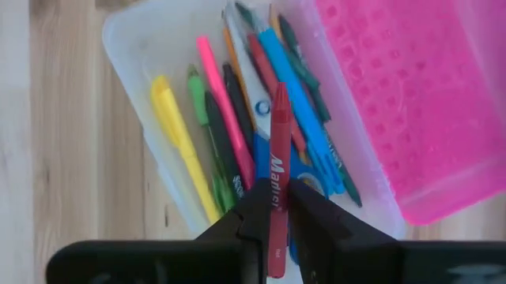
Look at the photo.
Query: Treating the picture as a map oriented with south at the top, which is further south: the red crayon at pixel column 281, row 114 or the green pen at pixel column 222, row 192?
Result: the red crayon
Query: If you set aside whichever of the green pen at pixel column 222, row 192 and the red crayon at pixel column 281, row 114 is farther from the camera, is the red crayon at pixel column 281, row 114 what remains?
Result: yes
